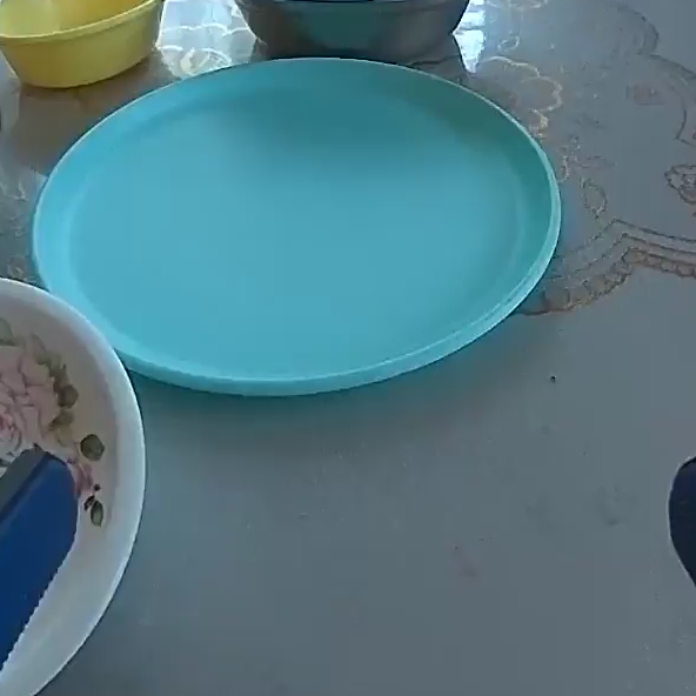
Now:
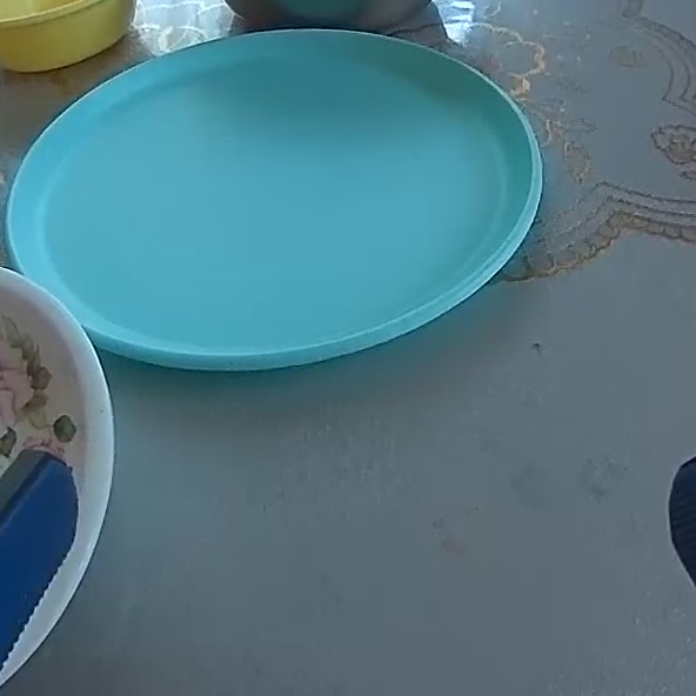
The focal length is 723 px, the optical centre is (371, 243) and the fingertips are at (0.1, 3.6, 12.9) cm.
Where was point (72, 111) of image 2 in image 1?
[96, 130]
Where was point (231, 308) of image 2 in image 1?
[256, 333]
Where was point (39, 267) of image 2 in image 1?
[65, 285]
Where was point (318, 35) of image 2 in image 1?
[339, 64]
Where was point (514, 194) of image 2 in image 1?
[533, 229]
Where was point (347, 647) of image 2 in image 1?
[367, 666]
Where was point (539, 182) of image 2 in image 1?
[557, 218]
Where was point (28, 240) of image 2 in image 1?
[54, 258]
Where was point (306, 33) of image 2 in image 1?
[327, 62]
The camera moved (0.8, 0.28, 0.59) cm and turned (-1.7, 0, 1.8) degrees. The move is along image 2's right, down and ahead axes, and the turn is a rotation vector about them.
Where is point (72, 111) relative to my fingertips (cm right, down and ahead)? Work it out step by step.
Match in image 1: (96, 130)
Lens distortion: too large to triangulate
Depth ≈ 29.8 cm
Right of the camera ≈ -13.3 cm
Down from the camera ≈ -5.9 cm
Offset = (right, down, depth) - fingertips = (-13.3, -5.9, 29.8) - (0.1, 3.6, 12.9) = (-13.4, -9.5, 16.9) cm
If I closed now, would that point be between the fingertips? no
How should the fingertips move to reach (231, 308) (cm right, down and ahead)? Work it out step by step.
Match in image 1: (256, 333)
Lens distortion: small
Corrected for the turn = (256, 333) rotated by (1.7, 0, -1.8) degrees = (259, 315)
Parallax in x = 259 - 231 = 28 px
Pixels from centre = 259 - 371 = -112 px
Depth = (focal length * move right - pixels from centre * move ahead) / parallax = (723 * 0.8 - (-112) * 0.59) / 28 = (578.4 - (-66.08)) / 28 = 644.48 / 28 = 23.0 cm
Right of the camera = (x - centre x) * depth / focal length = (231 - 371) * 23.0 / 723 = -4.5 cm
Down from the camera = (y - centre y) * depth / focal length = (308 - 243) * 23.0 / 723 = 2.1 cm
Offset = (right, down, depth) - fingertips = (-4.5, 2.1, 23.0) - (0.1, 3.6, 12.9) = (-4.6, -1.5, 10.1) cm
If I closed now, would that point be between the fingertips? no
